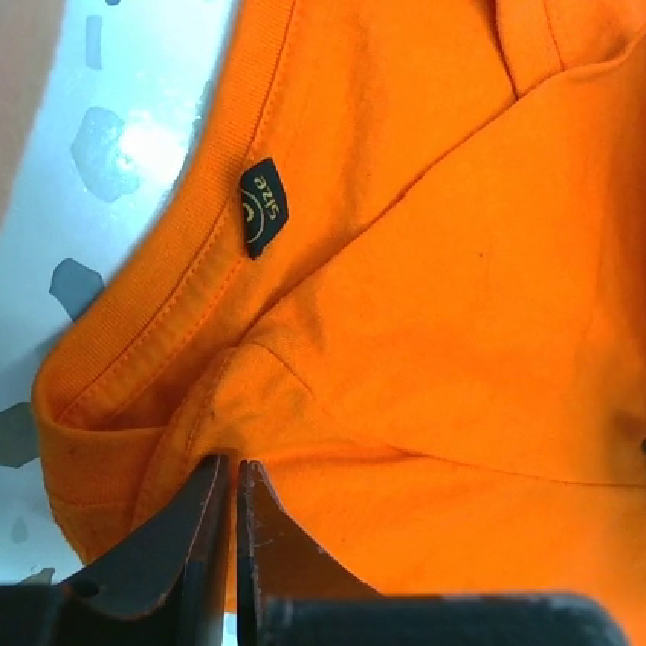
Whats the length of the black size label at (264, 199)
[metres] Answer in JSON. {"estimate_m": 0.018}
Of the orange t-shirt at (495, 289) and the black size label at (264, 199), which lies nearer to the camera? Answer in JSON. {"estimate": "black size label"}
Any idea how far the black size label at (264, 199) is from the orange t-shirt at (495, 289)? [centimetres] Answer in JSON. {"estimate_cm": 7.9}
